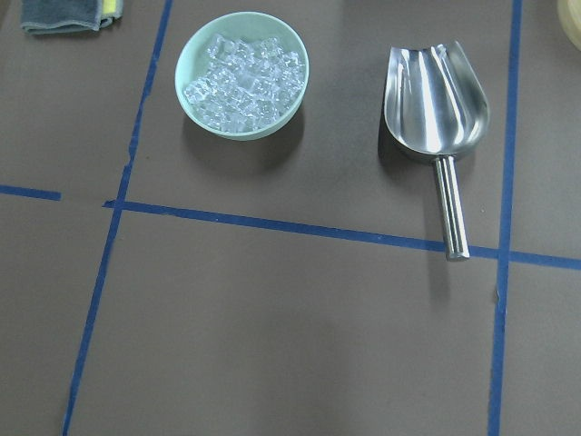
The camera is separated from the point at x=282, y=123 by 415 millimetres.
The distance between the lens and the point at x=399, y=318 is 403 millimetres.
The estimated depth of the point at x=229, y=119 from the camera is 432 millimetres.
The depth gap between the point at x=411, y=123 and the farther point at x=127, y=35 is 87 millimetres.
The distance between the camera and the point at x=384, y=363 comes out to 396 millimetres.
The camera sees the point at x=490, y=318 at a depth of 393 millimetres.
